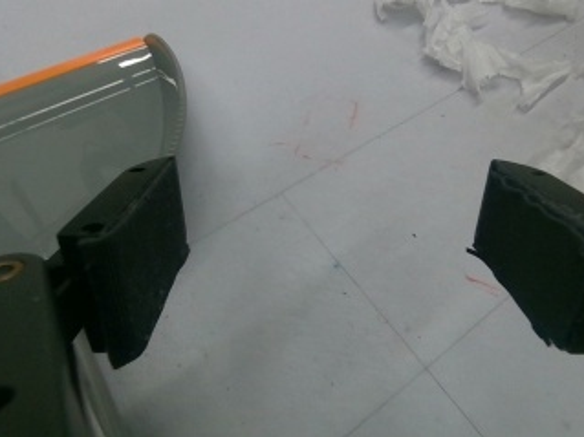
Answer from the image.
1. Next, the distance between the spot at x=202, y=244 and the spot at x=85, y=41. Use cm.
16
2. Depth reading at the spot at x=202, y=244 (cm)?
17
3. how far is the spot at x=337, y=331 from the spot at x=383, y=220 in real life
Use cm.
5
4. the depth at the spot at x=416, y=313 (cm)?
15
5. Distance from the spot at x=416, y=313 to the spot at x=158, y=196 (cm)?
11
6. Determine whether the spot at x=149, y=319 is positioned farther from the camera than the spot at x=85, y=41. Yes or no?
no
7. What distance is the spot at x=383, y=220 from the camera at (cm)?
17
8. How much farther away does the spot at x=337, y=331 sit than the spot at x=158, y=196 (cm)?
6
